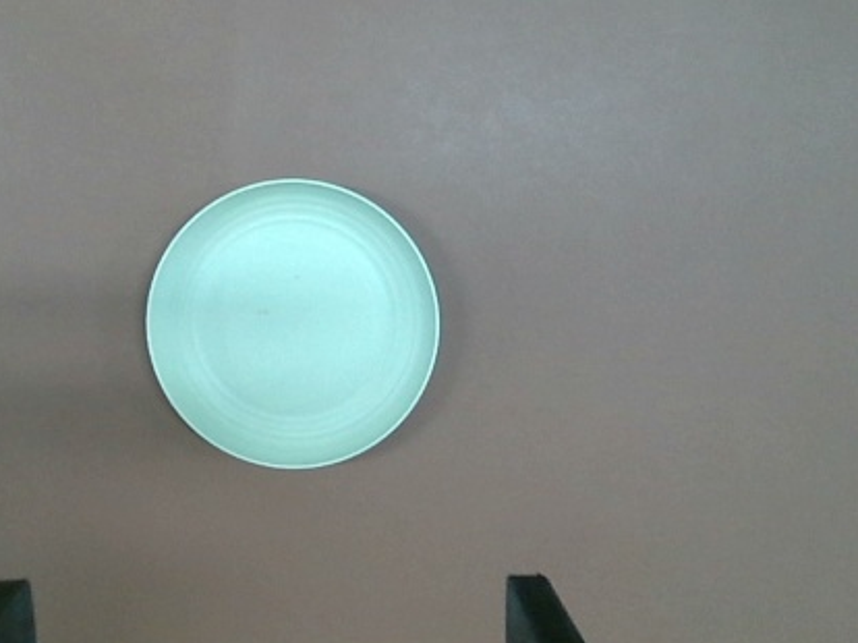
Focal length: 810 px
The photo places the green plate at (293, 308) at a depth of 629 millimetres.
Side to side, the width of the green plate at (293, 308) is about 223 millimetres.
